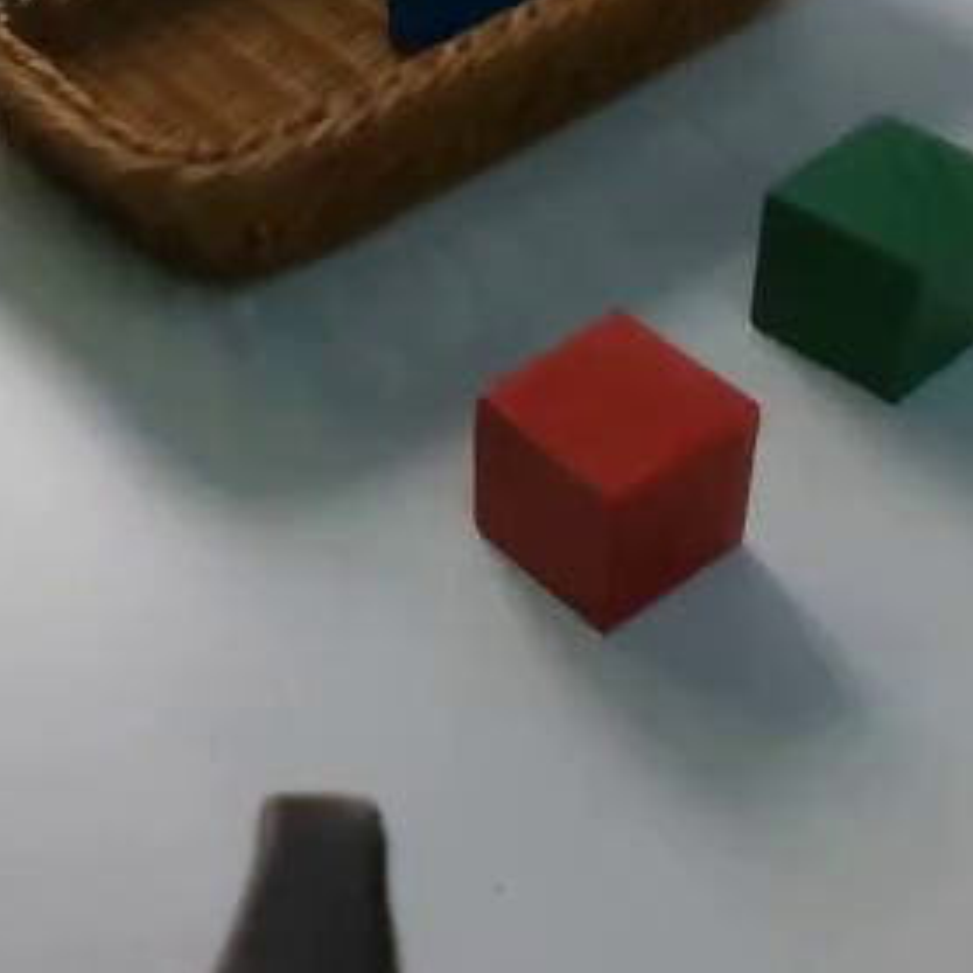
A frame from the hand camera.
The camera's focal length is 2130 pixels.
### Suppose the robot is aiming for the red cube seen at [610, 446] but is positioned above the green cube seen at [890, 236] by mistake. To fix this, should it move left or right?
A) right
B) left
B

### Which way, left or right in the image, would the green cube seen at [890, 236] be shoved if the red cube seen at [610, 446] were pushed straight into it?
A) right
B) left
A

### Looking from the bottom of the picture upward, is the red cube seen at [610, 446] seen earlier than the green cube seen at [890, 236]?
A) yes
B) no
A

